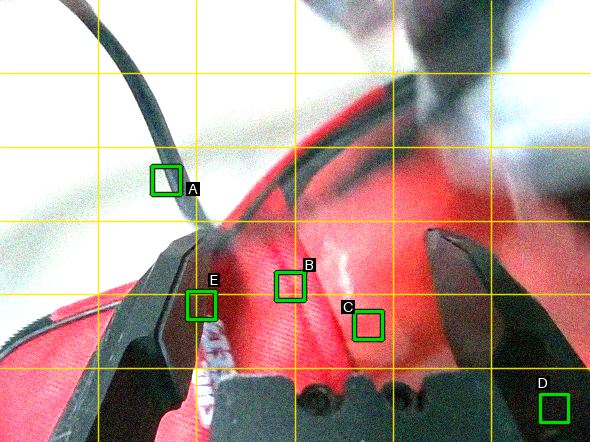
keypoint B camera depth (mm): 119
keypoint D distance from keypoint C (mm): 56
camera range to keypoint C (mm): 118
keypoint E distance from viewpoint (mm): 105
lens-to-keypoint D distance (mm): 68
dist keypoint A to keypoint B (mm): 69
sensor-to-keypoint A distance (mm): 147
